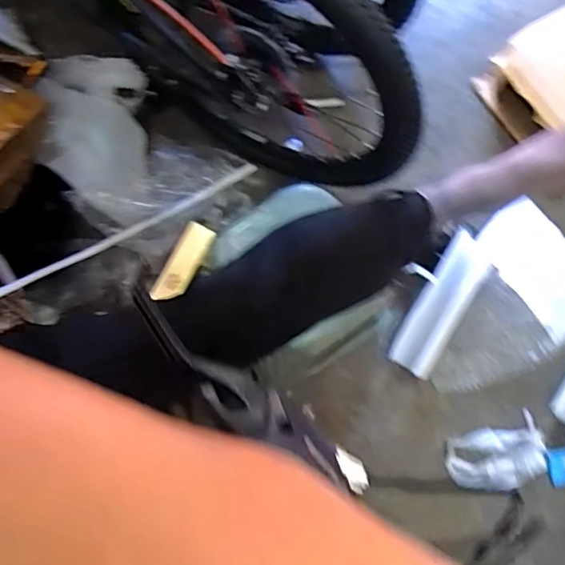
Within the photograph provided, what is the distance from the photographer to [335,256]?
73.3cm

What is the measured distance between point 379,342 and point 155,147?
0.524 metres

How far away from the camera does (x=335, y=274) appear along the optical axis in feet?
2.439

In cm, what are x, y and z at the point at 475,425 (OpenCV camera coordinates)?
(34.3, 25.4, 96.7)

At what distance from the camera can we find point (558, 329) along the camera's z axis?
0.982 m

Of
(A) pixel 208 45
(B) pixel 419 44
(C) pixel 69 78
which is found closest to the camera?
(A) pixel 208 45

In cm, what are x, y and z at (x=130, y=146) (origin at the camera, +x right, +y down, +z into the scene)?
(-27.0, -24.3, 97.0)

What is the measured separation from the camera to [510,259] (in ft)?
3.302

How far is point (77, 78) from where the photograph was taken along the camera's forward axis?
1.059m

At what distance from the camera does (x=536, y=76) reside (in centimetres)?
108.4

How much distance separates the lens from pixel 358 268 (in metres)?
0.748

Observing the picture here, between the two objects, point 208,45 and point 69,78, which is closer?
point 208,45

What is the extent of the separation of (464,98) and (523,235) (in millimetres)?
371

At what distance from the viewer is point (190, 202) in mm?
969

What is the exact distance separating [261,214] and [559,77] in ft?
2.261

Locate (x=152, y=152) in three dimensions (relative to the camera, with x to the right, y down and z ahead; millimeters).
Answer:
(-225, -225, 943)

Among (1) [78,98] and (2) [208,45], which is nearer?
(2) [208,45]

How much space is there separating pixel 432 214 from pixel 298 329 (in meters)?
0.249

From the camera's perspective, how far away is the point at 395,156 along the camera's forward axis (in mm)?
812

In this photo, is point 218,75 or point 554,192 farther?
point 554,192

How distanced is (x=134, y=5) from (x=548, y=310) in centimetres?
84.4

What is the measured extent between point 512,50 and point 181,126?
67.7 centimetres

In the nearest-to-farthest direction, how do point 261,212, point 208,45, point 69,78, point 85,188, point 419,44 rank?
point 208,45 < point 261,212 < point 85,188 < point 69,78 < point 419,44
